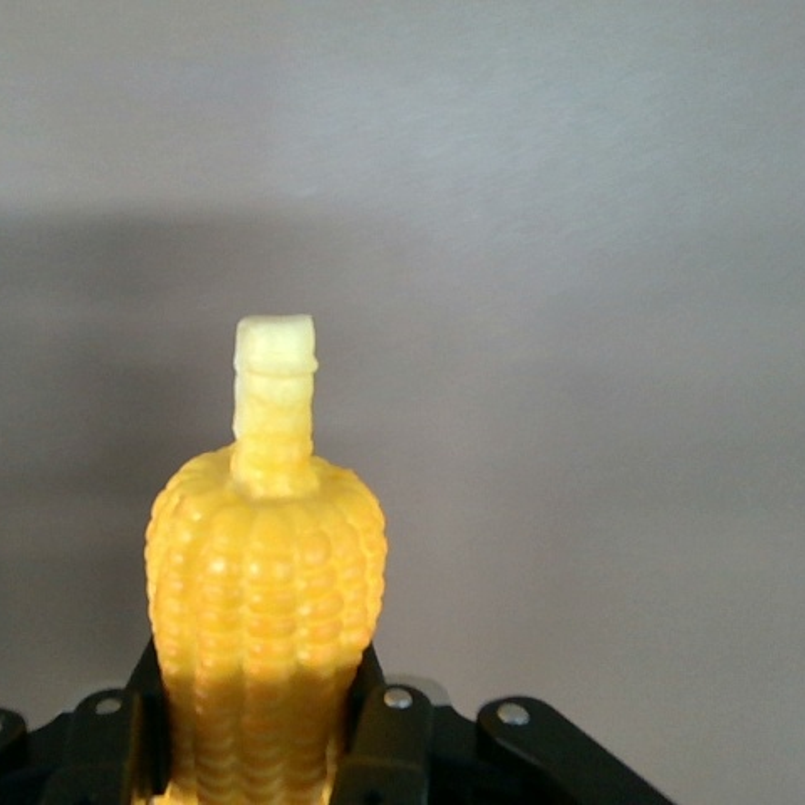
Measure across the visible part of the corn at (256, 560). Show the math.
Real size ~ 4.6 cm
Opposite edges: (146, 560), (383, 560)
Size in the image = 383 - 146 = 237 px
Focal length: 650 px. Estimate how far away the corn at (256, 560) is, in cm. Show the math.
Distance = focal length * real size / size in the image = 650 * 4.6 / 237 = 12.6 cm
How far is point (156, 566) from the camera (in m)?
0.126
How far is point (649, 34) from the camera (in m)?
0.235
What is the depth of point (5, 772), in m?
0.103
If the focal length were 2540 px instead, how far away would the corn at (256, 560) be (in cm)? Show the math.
Distance = focal length * real size / size in the image = 2540 * 4.6 / 237 = 49.3 cm
